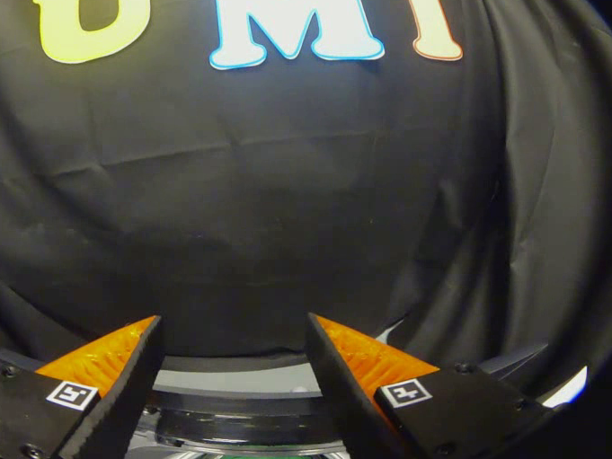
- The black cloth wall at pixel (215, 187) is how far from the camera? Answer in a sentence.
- From the lens, the black cloth wall at pixel (215, 187) is about 60.1cm away.
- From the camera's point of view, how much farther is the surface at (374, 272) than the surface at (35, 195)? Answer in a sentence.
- The camera's distance to the surface at (374, 272) is greater than its distance to the surface at (35, 195) by 35.4cm.
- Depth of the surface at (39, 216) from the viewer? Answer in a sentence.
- Along the camera's viewing axis, the surface at (39, 216) is 52.1cm out.
